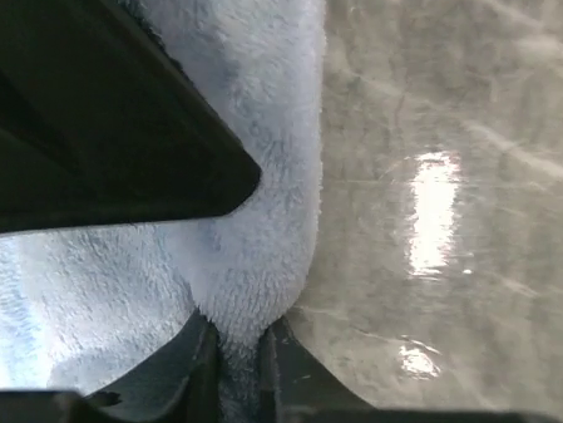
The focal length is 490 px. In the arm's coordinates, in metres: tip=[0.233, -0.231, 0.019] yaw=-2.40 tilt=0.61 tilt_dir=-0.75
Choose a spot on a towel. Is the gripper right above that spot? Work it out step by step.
Towel: at (55, 309)
Going straight down, the gripper lands at: (249, 300)
Gap right in the picture ≈ -0.064 m
Gap up in the picture ≈ -0.004 m
Picture right, in the arm's axes = (cos(yaw), sin(yaw)) = (cos(-2.40), sin(-2.40)) = (-0.737, -0.675)
Picture up, in the arm's axes = (-sin(yaw), cos(yaw)) = (0.675, -0.737)
Move = gap right × picture right + gap up × picture up = -0.064 × (-0.737, -0.675) + (-0.004) × (0.675, -0.737) = (0.044, 0.046) m
Goal = tip + move = (0.233, -0.231) + (0.044, 0.046) = (0.277, -0.185) m
Length of the move = √(0.044² + 0.046²) = 0.064 m
Lined up (within 0.02 m)? 0.064 ≥ 0.02, so no
